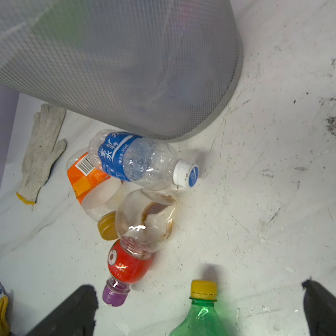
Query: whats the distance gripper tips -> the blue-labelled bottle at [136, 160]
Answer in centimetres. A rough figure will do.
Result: 21 cm.
